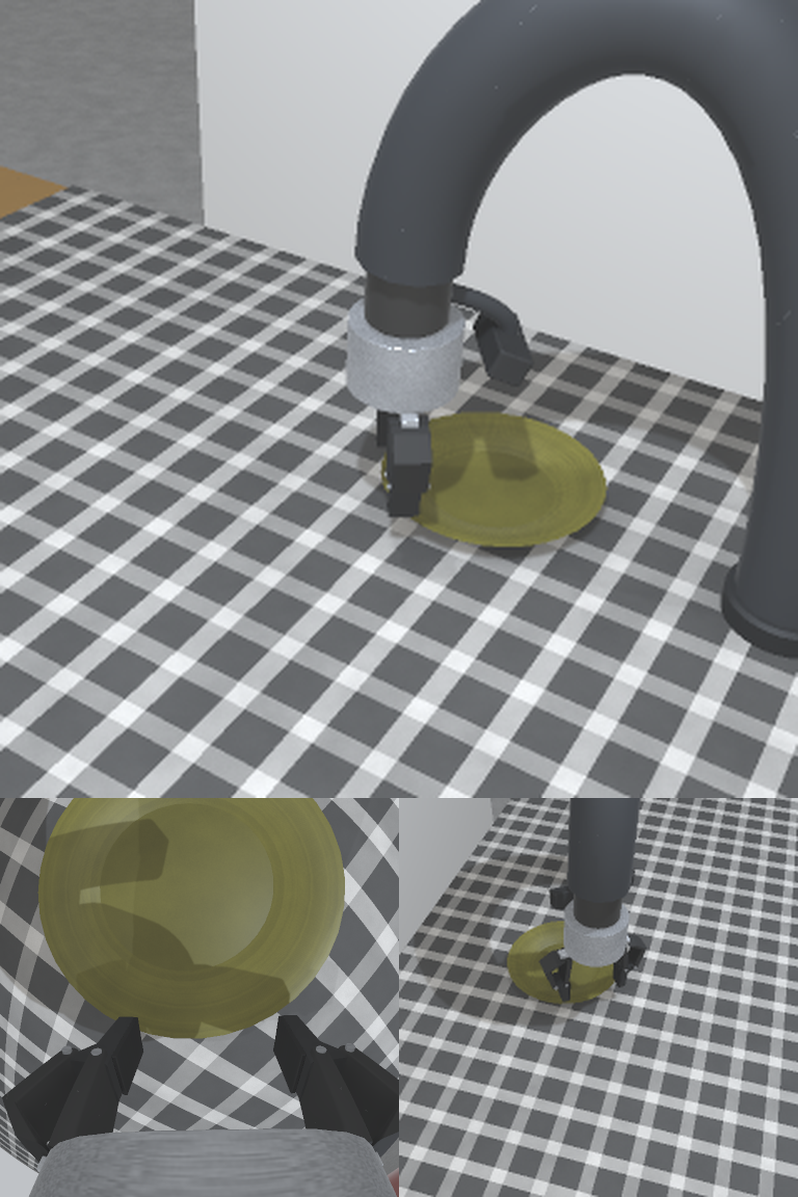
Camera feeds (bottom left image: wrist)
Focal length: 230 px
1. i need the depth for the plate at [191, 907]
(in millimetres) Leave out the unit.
119
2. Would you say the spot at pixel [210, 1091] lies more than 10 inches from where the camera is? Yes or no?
no
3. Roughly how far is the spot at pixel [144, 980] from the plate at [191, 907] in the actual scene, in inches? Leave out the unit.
2.0
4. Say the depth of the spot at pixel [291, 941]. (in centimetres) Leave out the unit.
11.6
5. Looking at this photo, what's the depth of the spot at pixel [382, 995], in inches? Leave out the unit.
5.3
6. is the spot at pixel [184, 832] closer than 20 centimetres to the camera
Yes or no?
yes
